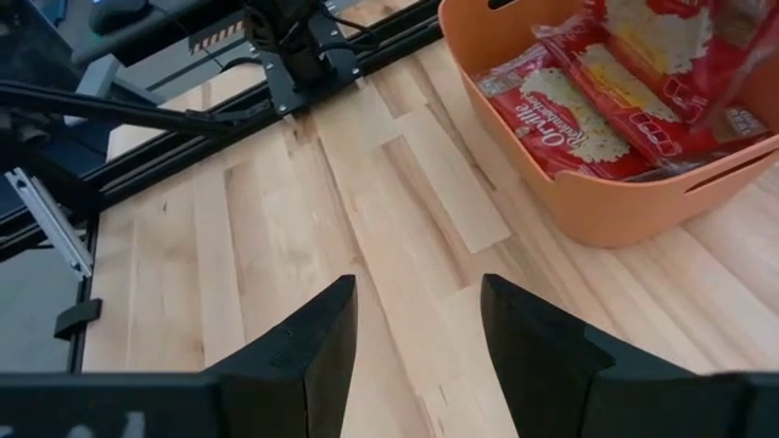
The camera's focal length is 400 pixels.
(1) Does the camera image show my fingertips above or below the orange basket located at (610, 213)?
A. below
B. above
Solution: A
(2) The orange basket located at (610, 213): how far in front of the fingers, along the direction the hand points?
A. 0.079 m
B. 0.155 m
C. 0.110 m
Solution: B
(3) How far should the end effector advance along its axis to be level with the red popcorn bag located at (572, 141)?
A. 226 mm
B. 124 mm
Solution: A
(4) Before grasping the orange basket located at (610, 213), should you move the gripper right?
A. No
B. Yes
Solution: B
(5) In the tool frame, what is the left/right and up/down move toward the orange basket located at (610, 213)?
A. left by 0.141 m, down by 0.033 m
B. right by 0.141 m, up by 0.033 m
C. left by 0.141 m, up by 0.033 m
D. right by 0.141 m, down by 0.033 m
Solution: D
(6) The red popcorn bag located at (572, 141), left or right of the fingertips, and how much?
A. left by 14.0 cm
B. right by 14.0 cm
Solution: B
